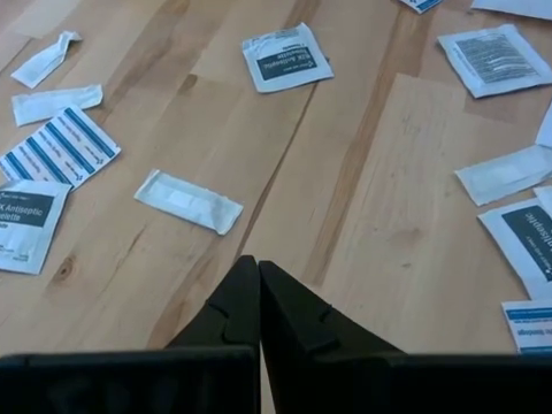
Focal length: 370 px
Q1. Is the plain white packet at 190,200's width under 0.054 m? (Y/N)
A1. Y

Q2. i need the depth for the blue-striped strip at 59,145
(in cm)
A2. 24 cm

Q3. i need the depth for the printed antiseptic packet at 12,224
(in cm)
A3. 21 cm

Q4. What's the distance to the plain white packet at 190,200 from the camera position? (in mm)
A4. 210 mm

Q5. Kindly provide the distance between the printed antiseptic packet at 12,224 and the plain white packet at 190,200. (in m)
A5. 0.10 m

